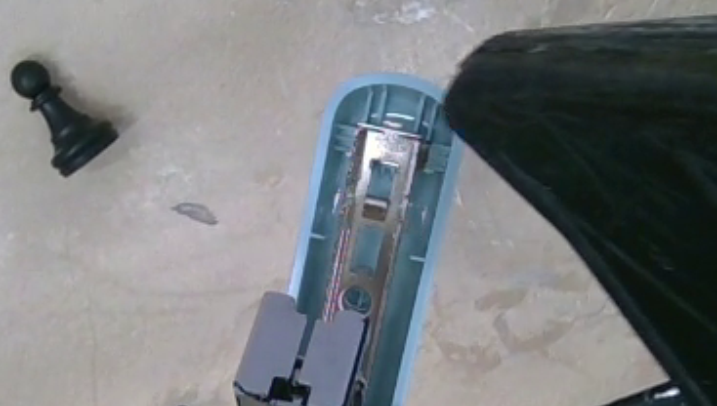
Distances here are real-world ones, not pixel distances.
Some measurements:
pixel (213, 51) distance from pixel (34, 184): 69 mm
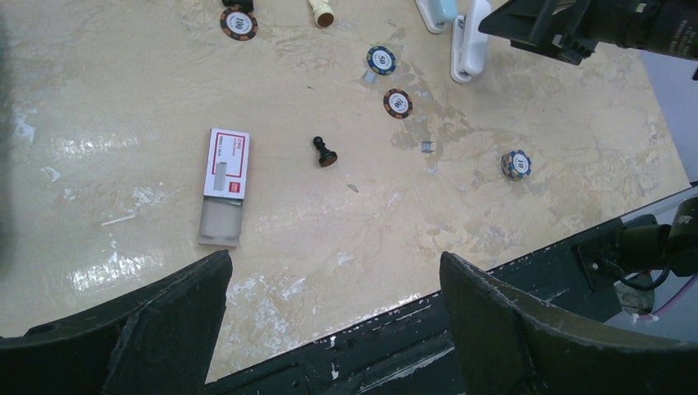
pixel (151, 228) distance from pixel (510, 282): 412 mm
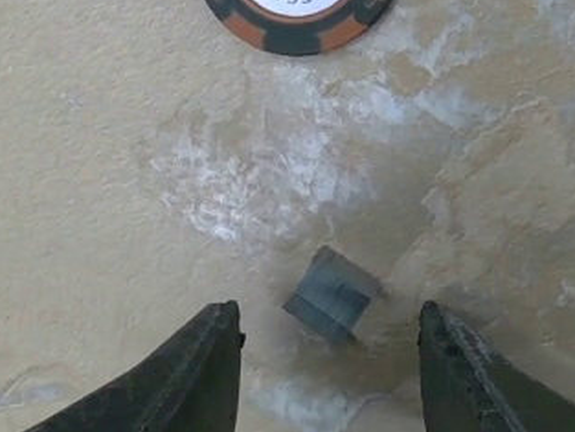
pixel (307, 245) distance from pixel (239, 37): 42 mm
